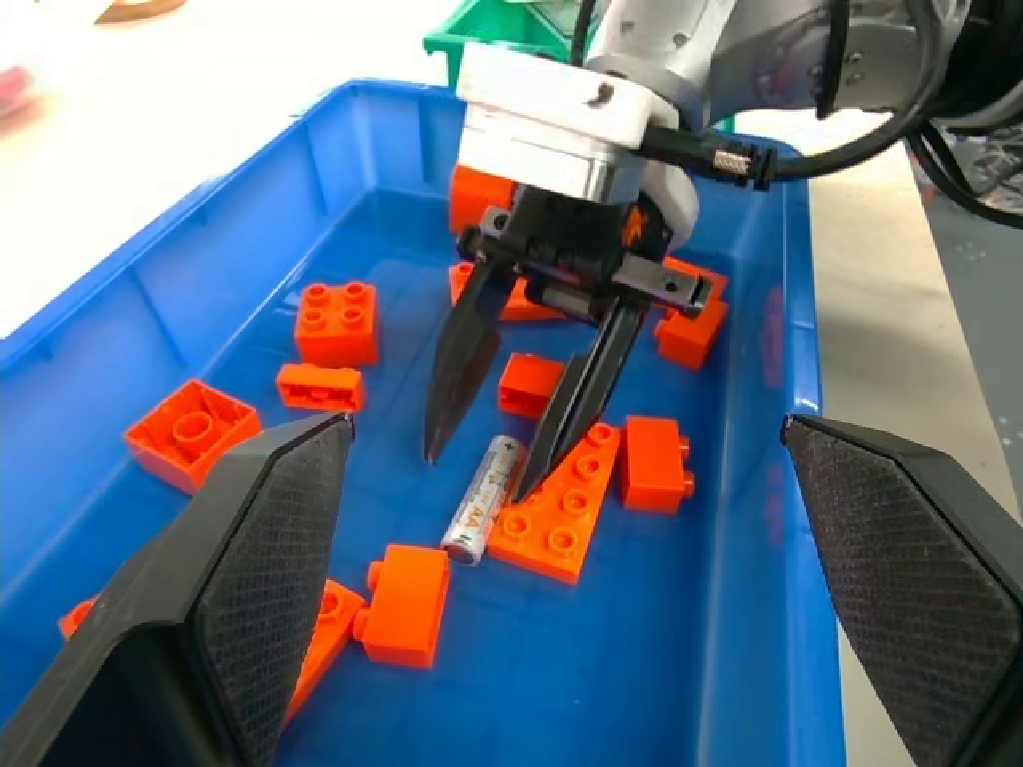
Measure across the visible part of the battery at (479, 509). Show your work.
Real size ≈ 4.8 cm
Opposite edges: (455, 561), (514, 438)
Apparent size = √((514 - 455)² + (561 - 438)²) = 136 px
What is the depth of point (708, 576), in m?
0.202
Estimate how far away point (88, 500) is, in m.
0.212
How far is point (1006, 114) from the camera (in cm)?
22.4
